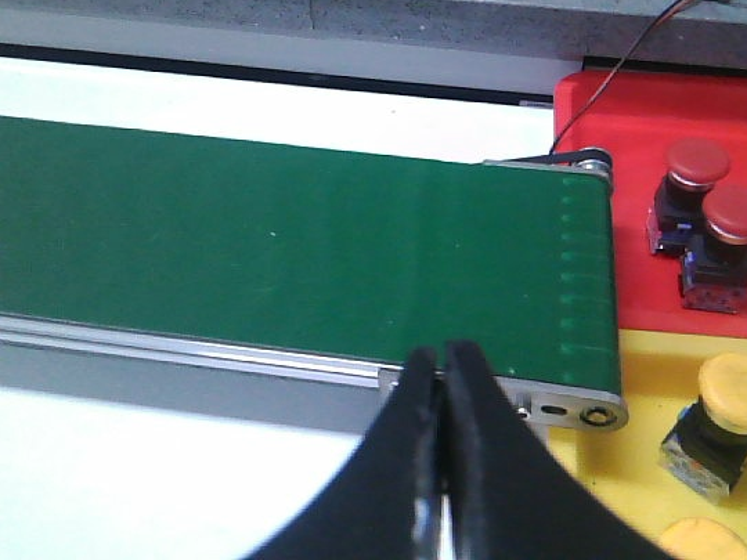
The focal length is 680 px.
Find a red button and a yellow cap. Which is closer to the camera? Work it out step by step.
Red button: at (697, 159), depth ≈ 41.0 cm
Yellow cap: at (743, 394), depth ≈ 29.3 cm
Depths: 29.3 < 41.0
Closer to the camera: yellow cap
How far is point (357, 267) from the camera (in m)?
0.355
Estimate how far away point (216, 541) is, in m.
0.324
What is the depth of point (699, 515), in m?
0.332
